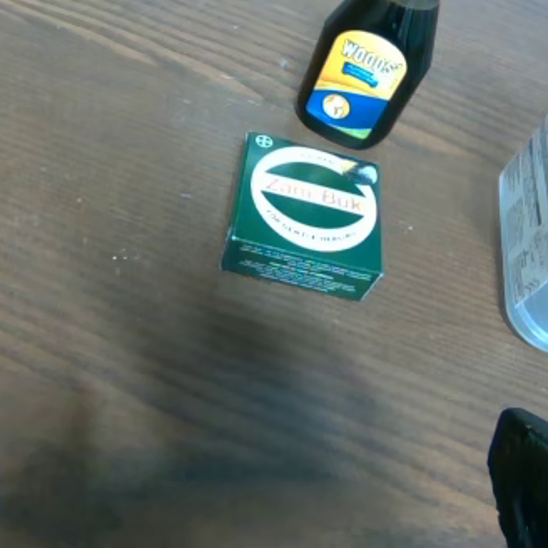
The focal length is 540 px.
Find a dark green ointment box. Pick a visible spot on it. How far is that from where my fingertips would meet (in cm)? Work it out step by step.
Where the fingertips would meet: at (215, 440), depth ≈ 9.5 cm
Dark green ointment box: at (304, 229), depth ≈ 22.3 cm
Ahead = object depth - fingertip depth = 22.3 - 9.5 = 12.8 cm
Right of the fingertips ≈ 3.5 cm
Down from the fingertips ≈ -4.2 cm
Distance = √(ahead² + right² + down²) = √(12.8² + 3.5² + (-4.2)²) = 13.9 cm
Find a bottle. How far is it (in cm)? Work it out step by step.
Pixel: (371, 60)
Edges: (330, 18), (432, 56)
Apparent size = √((432 - 330)² + (56 - 18)²) = 109 px
Real size ≈ 5.0 cm
Depth = focal length · real size / apparent size = 540 · 5.0 / 109 = 24.8 cm
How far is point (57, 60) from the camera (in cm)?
28.5
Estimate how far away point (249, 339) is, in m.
0.220
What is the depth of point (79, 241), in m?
0.229
